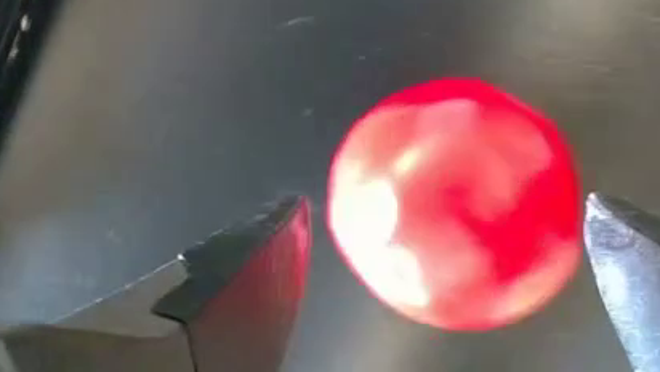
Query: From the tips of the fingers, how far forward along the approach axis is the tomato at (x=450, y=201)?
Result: 0.6 cm
